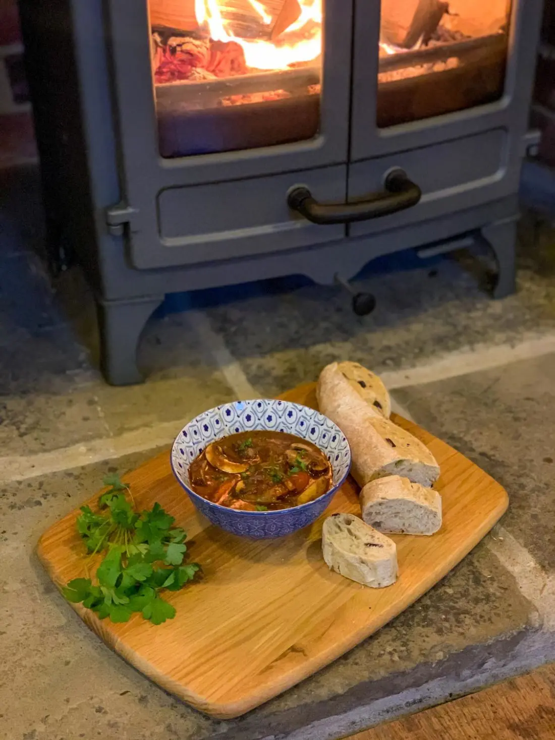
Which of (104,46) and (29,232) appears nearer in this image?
(104,46)

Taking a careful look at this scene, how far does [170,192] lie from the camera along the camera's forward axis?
1179 millimetres

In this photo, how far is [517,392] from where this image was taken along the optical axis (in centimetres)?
132

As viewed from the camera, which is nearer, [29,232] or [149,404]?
[149,404]

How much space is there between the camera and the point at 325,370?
1.16 m

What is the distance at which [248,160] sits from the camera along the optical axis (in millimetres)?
1197

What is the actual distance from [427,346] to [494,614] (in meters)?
0.58

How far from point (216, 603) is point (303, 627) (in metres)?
0.10

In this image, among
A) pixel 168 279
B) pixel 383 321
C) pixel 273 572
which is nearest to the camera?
pixel 273 572

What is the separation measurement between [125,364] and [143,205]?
269mm

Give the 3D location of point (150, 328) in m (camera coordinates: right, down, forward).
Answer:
(-0.22, -0.07, 1.49)

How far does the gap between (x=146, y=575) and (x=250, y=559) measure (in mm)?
123

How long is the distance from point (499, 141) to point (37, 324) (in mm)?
844

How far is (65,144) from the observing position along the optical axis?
1282 mm

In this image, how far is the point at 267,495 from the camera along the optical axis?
93cm

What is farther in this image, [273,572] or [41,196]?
[41,196]

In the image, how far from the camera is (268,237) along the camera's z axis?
1.27 meters

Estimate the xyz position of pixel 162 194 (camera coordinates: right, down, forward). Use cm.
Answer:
(-16, -24, 118)

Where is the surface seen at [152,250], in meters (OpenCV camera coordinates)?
(-0.18, -0.17, 1.21)

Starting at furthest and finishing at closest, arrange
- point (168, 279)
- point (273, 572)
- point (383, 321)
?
point (383, 321)
point (168, 279)
point (273, 572)

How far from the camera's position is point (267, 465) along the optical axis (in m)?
0.98

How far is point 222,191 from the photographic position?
1.21 metres

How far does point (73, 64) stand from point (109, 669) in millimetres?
750
